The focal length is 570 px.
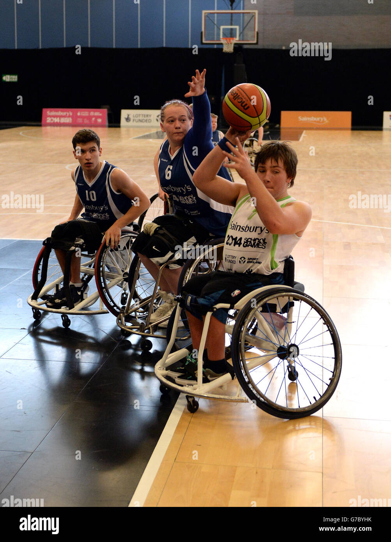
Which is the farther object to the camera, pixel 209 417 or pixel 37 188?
pixel 37 188

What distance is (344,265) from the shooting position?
4684 mm

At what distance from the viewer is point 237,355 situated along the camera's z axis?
2250 mm

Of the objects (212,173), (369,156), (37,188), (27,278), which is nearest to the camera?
(212,173)

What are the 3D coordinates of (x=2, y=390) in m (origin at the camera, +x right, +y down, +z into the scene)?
(-0.91, 0.57, 2.71)

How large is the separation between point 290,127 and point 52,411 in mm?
17662

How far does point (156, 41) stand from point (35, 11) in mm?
4386

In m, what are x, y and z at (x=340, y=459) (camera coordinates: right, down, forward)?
(0.55, 0.72, 2.18)

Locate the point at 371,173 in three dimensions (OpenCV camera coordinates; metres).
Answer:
(2.99, -1.65, 9.74)

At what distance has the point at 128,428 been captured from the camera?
239 centimetres

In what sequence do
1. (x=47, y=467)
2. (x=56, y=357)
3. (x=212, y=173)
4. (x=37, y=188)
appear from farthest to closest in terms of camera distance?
(x=37, y=188), (x=56, y=357), (x=212, y=173), (x=47, y=467)

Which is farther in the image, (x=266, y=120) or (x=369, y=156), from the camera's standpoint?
(x=369, y=156)

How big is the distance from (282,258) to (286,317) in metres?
0.31

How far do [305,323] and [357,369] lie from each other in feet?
2.03

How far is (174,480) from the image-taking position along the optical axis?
6.70 ft

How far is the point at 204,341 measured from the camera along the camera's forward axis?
2369mm

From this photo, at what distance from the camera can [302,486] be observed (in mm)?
2018

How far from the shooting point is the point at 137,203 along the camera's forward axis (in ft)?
11.4

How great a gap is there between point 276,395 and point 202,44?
1829 centimetres

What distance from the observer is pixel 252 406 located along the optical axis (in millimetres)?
2604

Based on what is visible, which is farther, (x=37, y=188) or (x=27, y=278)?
(x=37, y=188)

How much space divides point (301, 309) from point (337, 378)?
128cm

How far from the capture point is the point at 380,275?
14.4 feet
